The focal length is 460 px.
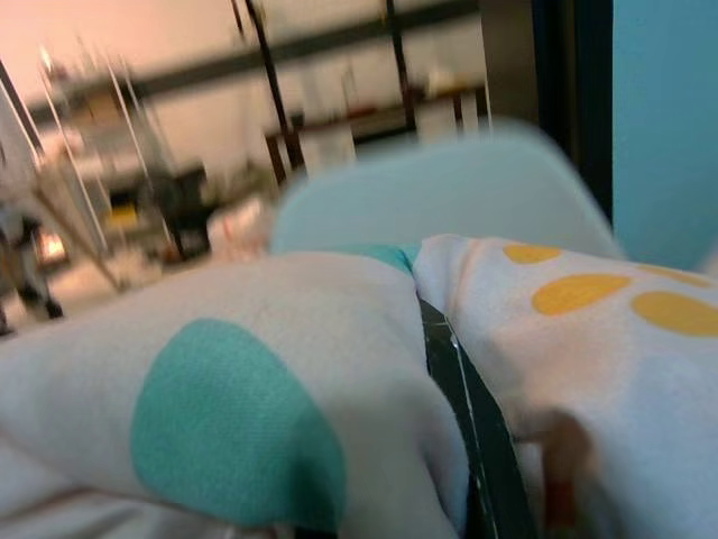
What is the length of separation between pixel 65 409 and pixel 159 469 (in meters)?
0.021

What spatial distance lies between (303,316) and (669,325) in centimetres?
5.6

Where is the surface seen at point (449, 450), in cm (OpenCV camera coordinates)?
(1.2, 2.5, 6.4)

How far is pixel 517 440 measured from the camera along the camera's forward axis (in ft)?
0.235

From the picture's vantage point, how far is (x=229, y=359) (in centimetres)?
6.2

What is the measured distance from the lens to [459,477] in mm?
63

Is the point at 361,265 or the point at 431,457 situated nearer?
the point at 431,457

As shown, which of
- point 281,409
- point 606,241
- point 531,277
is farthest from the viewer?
point 606,241

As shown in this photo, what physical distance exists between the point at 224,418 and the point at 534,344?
5.4cm

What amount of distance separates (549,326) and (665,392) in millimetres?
23

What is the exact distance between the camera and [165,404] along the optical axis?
6.1 centimetres

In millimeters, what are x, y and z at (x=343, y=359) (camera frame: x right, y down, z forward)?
(-3, 12, 62)

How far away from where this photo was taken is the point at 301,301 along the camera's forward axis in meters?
0.068

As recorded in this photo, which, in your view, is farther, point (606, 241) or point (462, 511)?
point (606, 241)

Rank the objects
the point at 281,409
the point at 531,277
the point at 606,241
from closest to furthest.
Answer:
the point at 281,409 → the point at 531,277 → the point at 606,241

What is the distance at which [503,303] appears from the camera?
0.096 metres

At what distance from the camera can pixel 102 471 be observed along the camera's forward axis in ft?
0.221

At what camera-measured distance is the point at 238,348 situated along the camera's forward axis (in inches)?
2.45

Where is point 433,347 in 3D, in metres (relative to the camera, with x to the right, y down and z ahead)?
(0.012, 0.013, 0.079)

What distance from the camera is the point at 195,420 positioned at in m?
0.060

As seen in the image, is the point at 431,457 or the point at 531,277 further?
the point at 531,277
